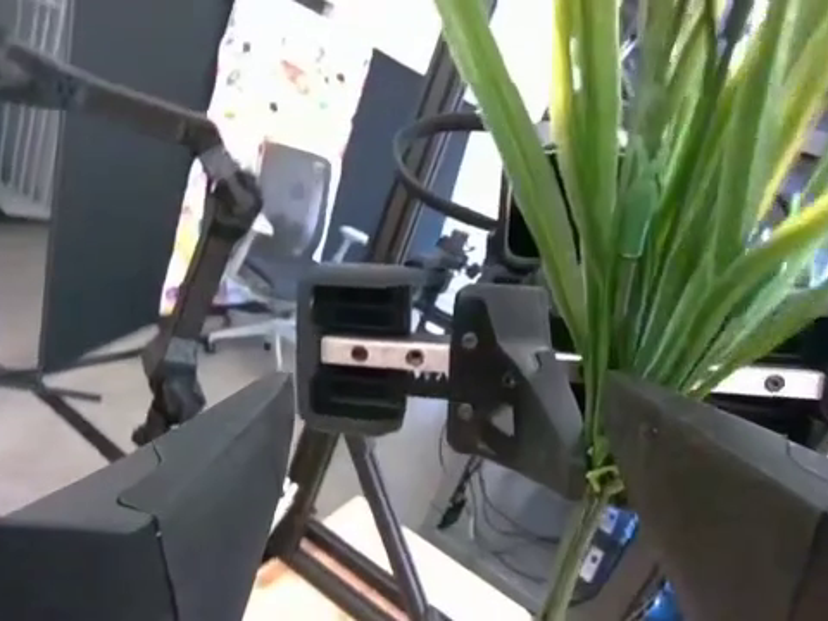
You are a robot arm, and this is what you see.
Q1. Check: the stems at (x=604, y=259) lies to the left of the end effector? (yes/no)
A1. No.

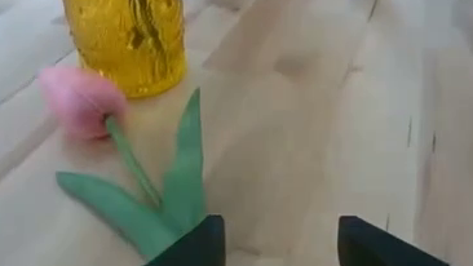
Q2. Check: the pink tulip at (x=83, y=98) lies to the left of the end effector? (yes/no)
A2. Yes.

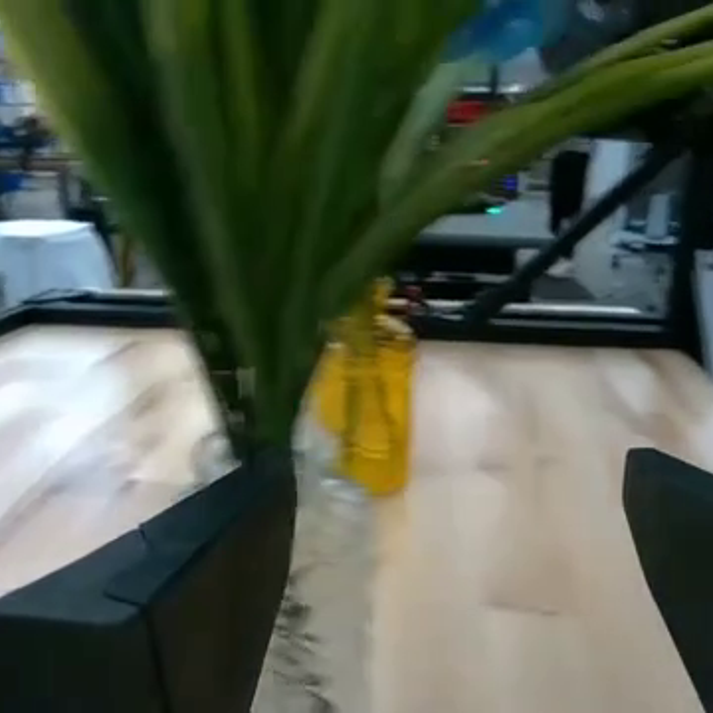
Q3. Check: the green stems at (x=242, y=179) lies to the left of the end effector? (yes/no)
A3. Yes.

